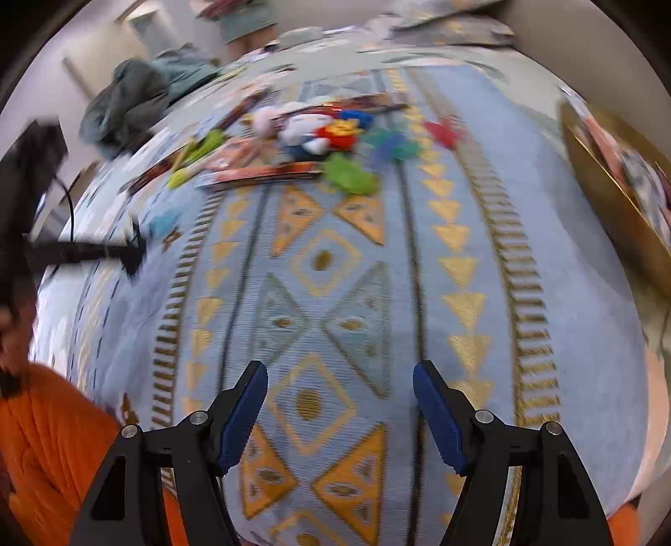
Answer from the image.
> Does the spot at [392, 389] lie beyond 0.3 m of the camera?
No
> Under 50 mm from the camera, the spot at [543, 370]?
No
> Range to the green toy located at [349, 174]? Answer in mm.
Estimated at 203 mm.
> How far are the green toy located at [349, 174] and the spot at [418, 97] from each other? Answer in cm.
20.7 cm or so.
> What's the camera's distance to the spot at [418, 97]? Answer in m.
Somewhere near 0.265 m.
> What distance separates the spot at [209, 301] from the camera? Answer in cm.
The camera is 19.3 cm from the spot at [209, 301].
